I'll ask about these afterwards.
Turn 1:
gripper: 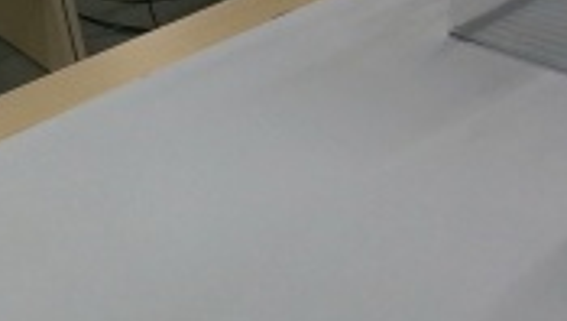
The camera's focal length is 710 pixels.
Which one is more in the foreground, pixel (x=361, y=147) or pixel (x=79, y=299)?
Pixel (x=79, y=299).

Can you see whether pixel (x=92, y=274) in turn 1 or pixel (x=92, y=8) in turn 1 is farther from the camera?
Pixel (x=92, y=8) in turn 1.

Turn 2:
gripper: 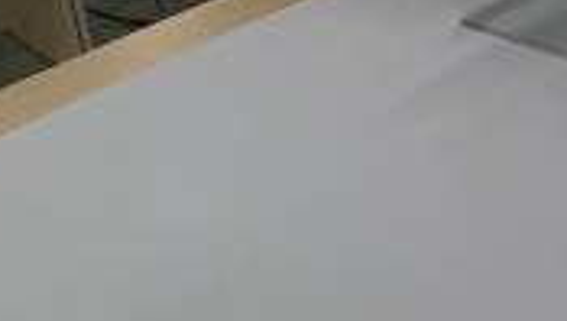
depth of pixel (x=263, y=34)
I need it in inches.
Approximately 19.8 inches.

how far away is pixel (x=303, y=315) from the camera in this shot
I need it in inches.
Approximately 11.2 inches.

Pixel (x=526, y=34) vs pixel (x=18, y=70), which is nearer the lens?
Pixel (x=526, y=34).

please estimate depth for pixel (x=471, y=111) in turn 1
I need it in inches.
Approximately 16.4 inches.

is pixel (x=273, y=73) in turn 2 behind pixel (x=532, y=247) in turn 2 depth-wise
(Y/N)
Y.

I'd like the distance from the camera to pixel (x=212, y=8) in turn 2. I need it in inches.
Approximately 22.6 inches.

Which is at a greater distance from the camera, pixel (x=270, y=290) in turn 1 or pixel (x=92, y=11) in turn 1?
Pixel (x=92, y=11) in turn 1.

